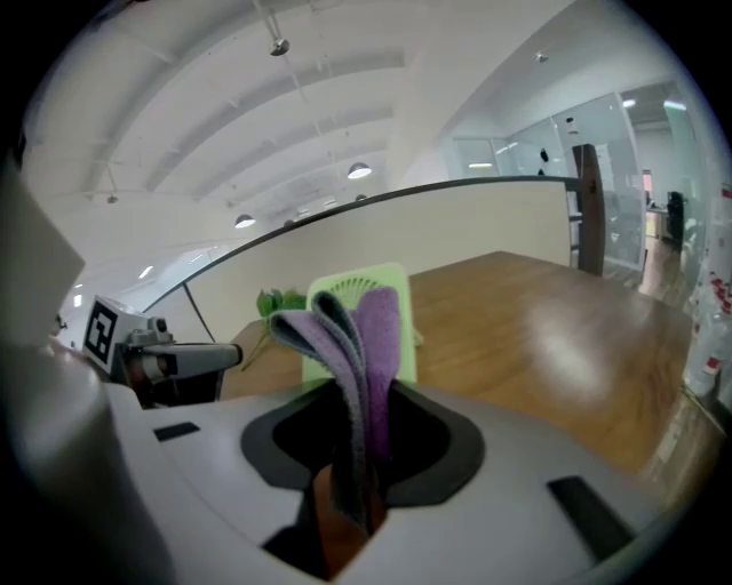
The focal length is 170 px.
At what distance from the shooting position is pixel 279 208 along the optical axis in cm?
479.8

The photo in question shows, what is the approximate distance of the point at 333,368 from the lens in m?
0.078

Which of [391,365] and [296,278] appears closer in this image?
[391,365]

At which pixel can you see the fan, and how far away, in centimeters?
(389, 280), 17.2 centimeters

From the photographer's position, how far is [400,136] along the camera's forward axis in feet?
9.902

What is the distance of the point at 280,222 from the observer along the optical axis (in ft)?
16.808

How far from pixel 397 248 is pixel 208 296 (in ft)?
2.533

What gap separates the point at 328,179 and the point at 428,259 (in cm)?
515.4

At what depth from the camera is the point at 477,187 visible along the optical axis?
0.480 meters

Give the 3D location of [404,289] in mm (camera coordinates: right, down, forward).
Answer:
(36, -3, 167)

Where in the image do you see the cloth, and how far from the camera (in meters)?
(357,342), 0.088 meters

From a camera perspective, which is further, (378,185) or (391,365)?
(378,185)

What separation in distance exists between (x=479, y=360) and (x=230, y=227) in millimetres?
6276

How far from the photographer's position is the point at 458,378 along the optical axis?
17.0 centimetres

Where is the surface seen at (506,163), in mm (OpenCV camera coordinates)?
(2995, -2785, 2589)

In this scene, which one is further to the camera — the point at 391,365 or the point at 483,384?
the point at 483,384

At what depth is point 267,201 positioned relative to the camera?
4379 mm

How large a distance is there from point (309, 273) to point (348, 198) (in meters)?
5.141

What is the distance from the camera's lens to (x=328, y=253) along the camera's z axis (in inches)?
21.01
